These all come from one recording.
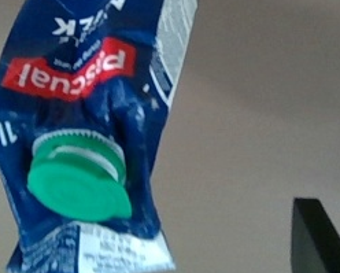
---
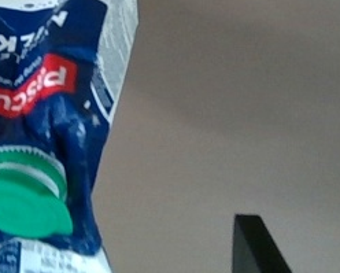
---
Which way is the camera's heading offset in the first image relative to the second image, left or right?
Left.
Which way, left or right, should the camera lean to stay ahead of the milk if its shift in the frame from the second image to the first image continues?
Right.
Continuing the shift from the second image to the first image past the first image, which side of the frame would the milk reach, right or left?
Right.
